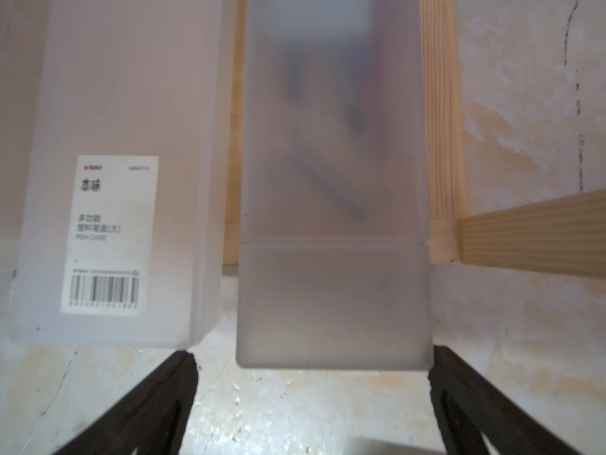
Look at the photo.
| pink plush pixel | No pink plush visible. |
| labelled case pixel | x=119, y=197 |
